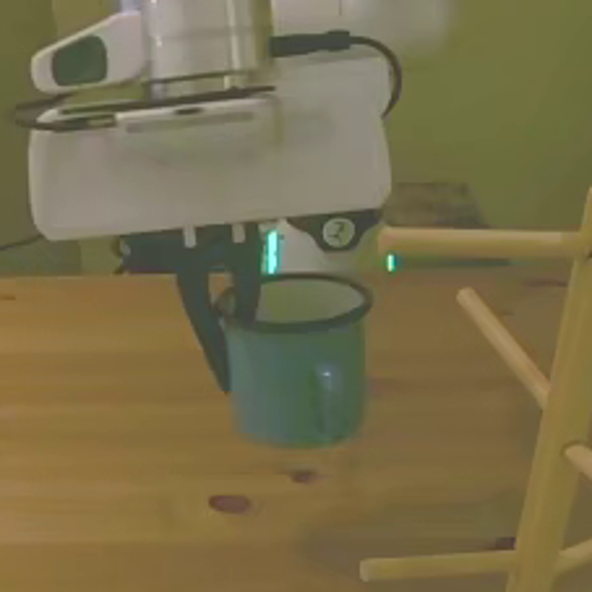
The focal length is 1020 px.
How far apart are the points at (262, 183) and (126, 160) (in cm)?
7.6
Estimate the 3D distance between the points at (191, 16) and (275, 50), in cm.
5.9
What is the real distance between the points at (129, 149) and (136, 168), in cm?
1.1
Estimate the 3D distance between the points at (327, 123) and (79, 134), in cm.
13.6
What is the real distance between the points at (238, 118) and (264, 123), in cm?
1.4
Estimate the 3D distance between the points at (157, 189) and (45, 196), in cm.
6.3
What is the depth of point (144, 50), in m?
0.53
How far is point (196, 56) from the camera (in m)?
0.52
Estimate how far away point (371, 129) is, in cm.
54.7
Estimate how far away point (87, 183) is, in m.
0.57
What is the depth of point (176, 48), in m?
0.52
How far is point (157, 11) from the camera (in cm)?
51.9
